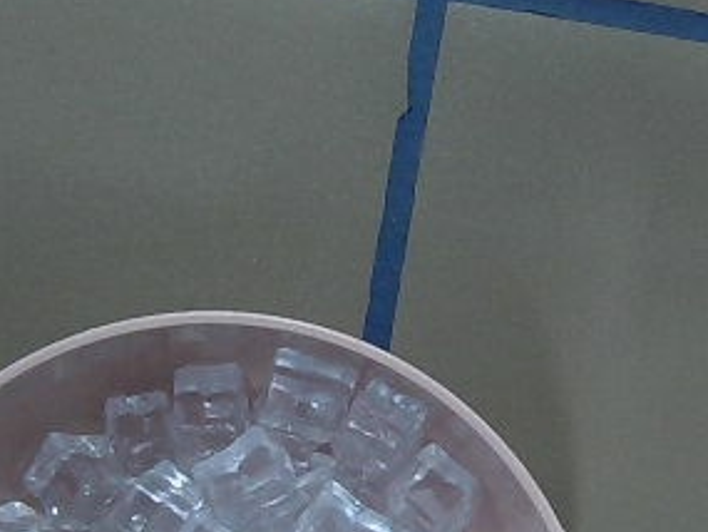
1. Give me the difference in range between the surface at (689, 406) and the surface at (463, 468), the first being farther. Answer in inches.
Approx. 2.2 in
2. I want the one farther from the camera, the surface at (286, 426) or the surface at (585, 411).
The surface at (585, 411)
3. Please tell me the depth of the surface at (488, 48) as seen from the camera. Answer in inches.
Approx. 15.7 in
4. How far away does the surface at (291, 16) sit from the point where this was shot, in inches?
Approx. 15.8 in
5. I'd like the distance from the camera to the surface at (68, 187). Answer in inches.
Approx. 15.7 in
